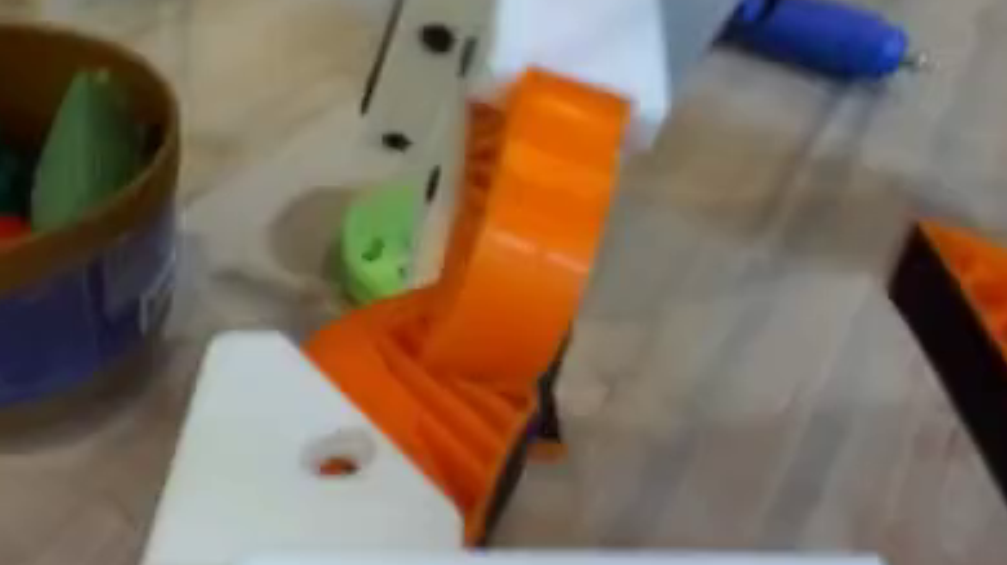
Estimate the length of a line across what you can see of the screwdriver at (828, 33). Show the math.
True span ≈ 4.6 cm
Edges: (818, 69), (838, 0)
Span in pixels = √((838 − 818)² + (69 − 0)²) = 72 px
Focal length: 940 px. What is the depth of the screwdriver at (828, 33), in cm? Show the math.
Distance = focal length × true span / span in pixels = 940 × 4.6 / 72 = 60.1 cm
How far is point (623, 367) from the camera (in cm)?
39.4
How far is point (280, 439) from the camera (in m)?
0.157
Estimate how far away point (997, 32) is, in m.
0.760
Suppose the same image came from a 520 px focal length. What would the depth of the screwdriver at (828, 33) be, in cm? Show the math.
Distance = focal length × true span / span in pixels = 520 × 4.6 / 72 = 33.2 cm
